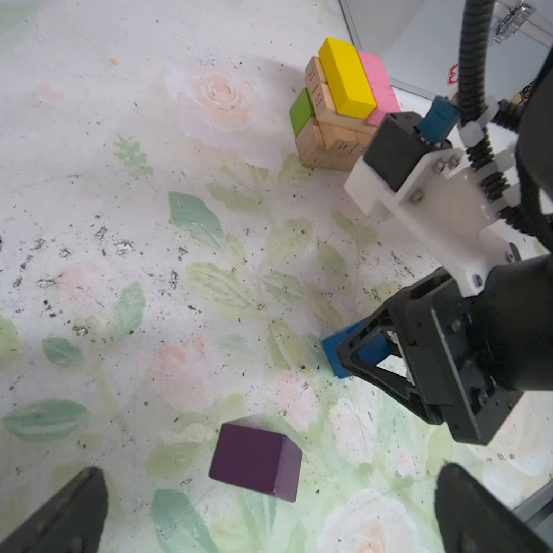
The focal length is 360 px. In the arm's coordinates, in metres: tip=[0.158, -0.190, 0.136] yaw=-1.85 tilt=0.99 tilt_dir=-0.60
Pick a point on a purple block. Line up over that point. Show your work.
Purple block: pixel (256, 458)
Spot straight below the gripper: (170, 480)
Error right in the picture: about 0.042 m
Error up in the picture: about 0.010 m
Picture right, in the arm's axes = (cos(yaw), sin(yaw)) = (cos(-1.85), sin(-1.85)) = (-0.276, -0.961)
Picture up, in the arm's axes = (-sin(yaw), cos(yaw)) = (0.961, -0.276)
Move = error right * picture right + error up * picture up = 0.042 * (-0.276, -0.961) + 0.010 * (0.961, -0.276) = (-0.002, -0.043) m
Target = tip + move = (0.158, -0.190) + (-0.002, -0.043) = (0.156, -0.233) m
Distance to move = sqrt((-0.002)^2 + (-0.043)^2) = 0.043 m
Lined up to begin with (within 0.02 m)? 0.043 >= 0.02, so no
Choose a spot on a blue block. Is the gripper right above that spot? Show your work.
Blue block: pixel (373, 353)
Spot straight below the gripper: (170, 480)
Error right in the picture: about 0.117 m
Error up in the picture: about 0.070 m
Picture right, in the arm's axes = (cos(yaw), sin(yaw)) = (cos(-1.85), sin(-1.85)) = (-0.276, -0.961)
Picture up, in the arm's axes = (-sin(yaw), cos(yaw)) = (0.961, -0.276)
Move = error right * picture right + error up * picture up = 0.117 * (-0.276, -0.961) + 0.070 * (0.961, -0.276) = (0.035, -0.132) m
Target = tip + move = (0.158, -0.190) + (0.035, -0.132) = (0.193, -0.322) m
Distance to move = sqrt(0.035^2 + (-0.132)^2) = 0.137 m
Lined up (within 0.02 m)? 0.137 >= 0.02, so no
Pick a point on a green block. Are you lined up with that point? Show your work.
Green block: pixel (302, 109)
Spot straight below the gripper: (170, 480)
Error right in the picture: about 0.082 m
Error up in the picture: about 0.285 m
Picture right, in the arm's axes = (cos(yaw), sin(yaw)) = (cos(-1.85), sin(-1.85)) = (-0.276, -0.961)
Picture up, in the arm's axes = (-sin(yaw), cos(yaw)) = (0.961, -0.276)
Move = error right * picture right + error up * picture up = 0.082 * (-0.276, -0.961) + 0.285 * (0.961, -0.276) = (0.251, -0.157) m
Target = tip + move = (0.158, -0.190) + (0.251, -0.157) = (0.409, -0.347) m
Distance to move = sqrt(0.251^2 + (-0.157)^2) = 0.296 m
Lined up (within 0.02 m)? 0.296 >= 0.02, so no
